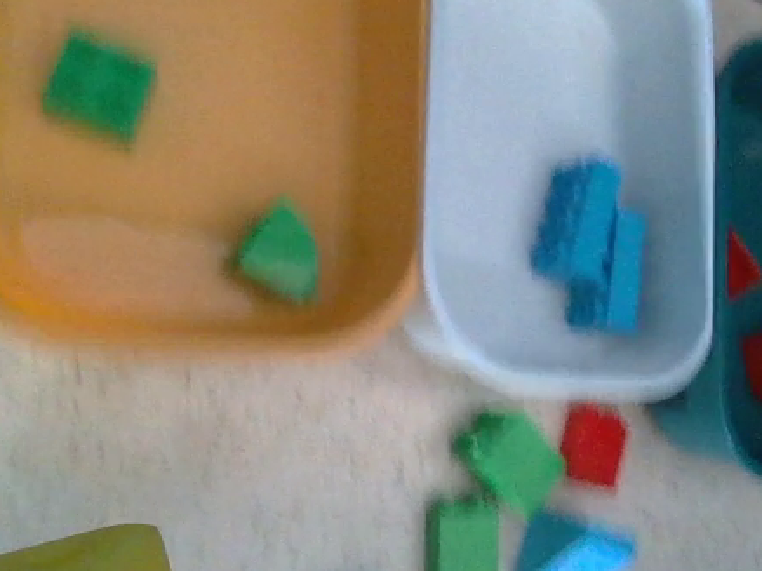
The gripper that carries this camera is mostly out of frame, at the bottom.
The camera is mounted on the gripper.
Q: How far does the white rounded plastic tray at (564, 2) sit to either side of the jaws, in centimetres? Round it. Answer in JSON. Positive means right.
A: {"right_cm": 5}
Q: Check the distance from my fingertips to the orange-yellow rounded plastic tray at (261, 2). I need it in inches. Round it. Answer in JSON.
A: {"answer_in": 11}
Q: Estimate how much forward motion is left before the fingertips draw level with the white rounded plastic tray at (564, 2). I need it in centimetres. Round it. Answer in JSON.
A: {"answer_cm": 35}
